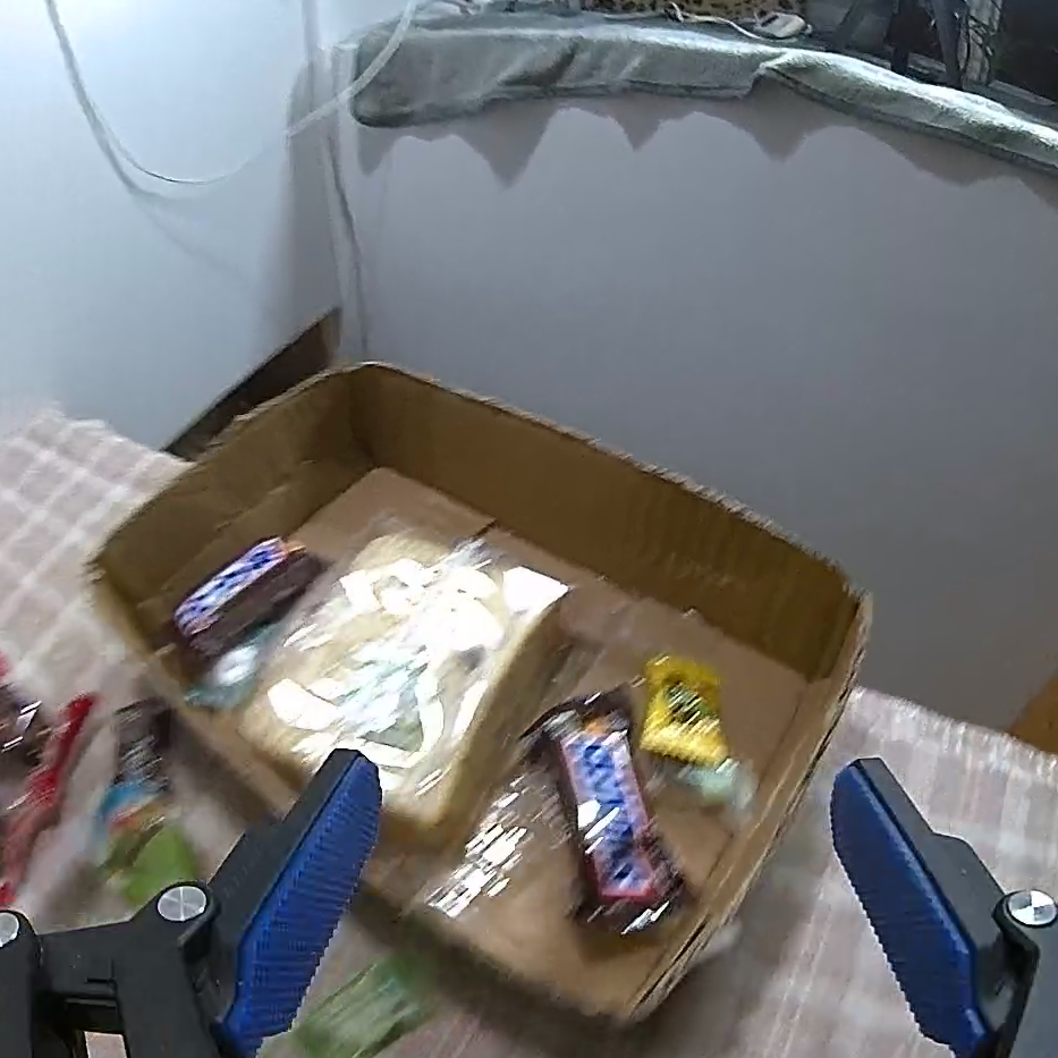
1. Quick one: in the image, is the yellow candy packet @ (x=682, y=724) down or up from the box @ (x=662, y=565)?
Down.
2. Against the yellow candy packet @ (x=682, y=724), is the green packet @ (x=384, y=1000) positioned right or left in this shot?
Left.
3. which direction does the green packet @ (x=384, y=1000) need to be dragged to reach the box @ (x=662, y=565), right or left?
Right.
